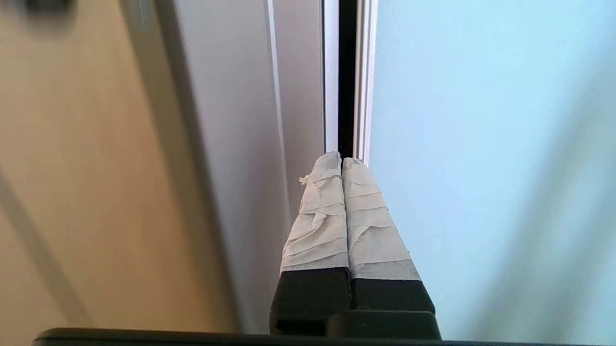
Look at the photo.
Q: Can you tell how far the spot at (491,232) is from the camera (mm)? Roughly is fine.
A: 448 millimetres
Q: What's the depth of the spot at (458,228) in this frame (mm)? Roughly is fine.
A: 451 millimetres
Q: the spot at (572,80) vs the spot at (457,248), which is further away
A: the spot at (457,248)
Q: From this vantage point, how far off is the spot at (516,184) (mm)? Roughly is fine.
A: 405 millimetres
